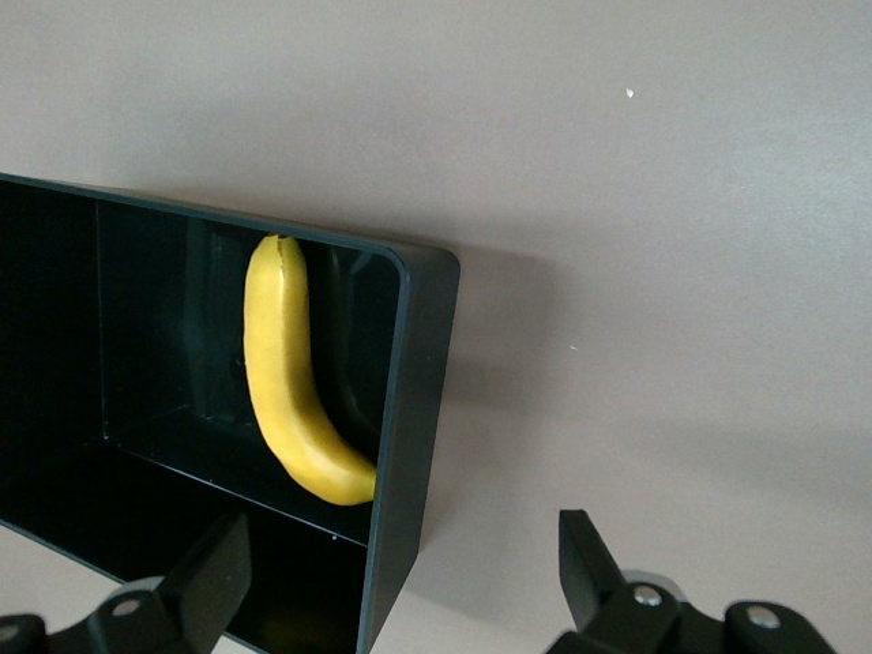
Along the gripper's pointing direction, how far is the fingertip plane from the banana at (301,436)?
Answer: I'd say 170 millimeters.
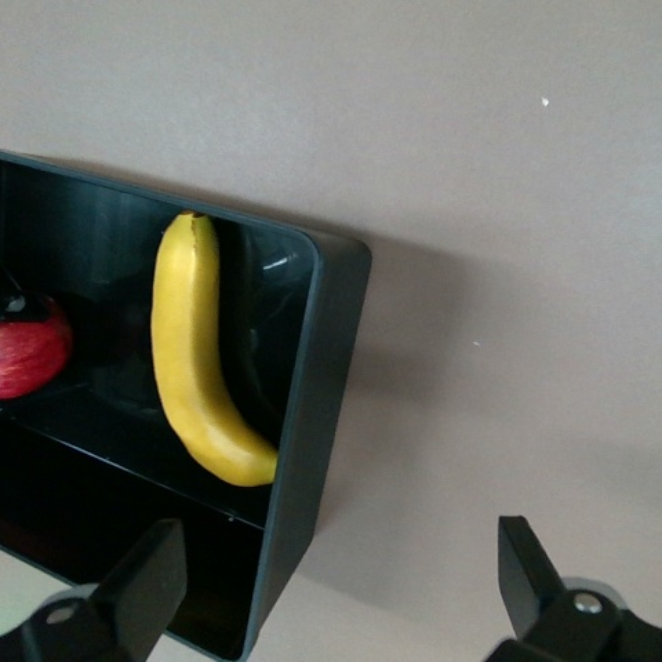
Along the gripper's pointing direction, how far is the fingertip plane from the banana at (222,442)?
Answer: I'd say 177 millimeters.
